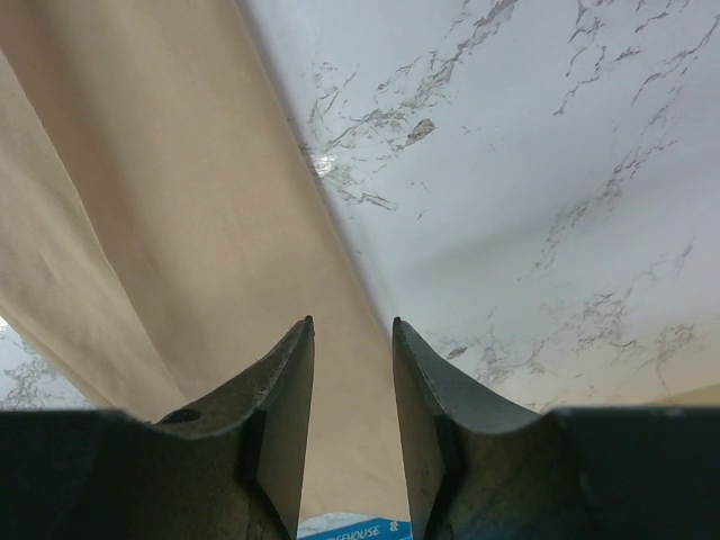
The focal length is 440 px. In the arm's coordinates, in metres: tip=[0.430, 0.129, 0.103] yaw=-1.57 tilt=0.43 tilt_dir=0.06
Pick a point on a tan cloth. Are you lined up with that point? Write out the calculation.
Tan cloth: pixel (169, 241)
Where the gripper would land: (357, 238)
Error right in the picture ≈ -0.102 m
Error up in the picture ≈ -0.003 m
Picture right, in the arm's axes = (cos(yaw), sin(yaw)) = (cos(-1.57), sin(-1.57)) = (0.001, -1.000)
Picture up, in the arm's axes = (-sin(yaw), cos(yaw)) = (1.000, 0.001)
Move = error right · picture right + error up · picture up = -0.102 · (0.001, -1.000) + (-0.003) · (1.000, 0.001) = (-0.003, 0.102) m
Goal = tip + move = (0.430, 0.129) + (-0.003, 0.102) = (0.427, 0.231) m
Length of the move = √((-0.003)² + 0.102²) = 0.102 m
Lined up (within 0.02 m)? 0.102 ≥ 0.02, so no
